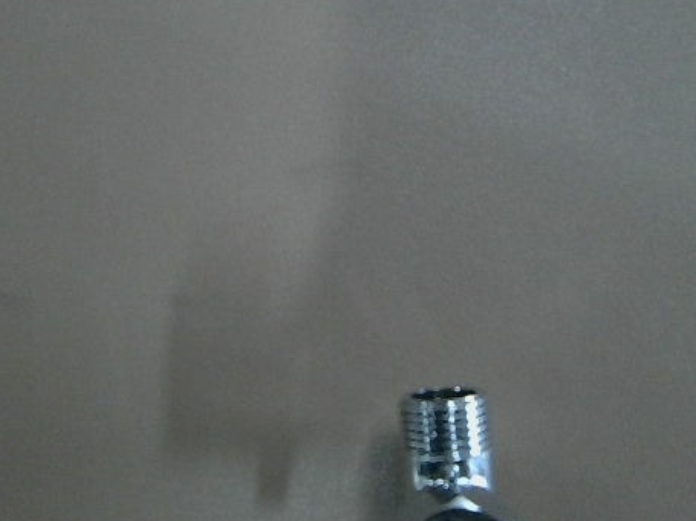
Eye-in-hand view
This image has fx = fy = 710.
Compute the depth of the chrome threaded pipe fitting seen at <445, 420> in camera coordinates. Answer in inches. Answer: Roughly 6.0 in.
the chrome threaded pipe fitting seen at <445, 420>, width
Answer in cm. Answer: Roughly 1.8 cm.
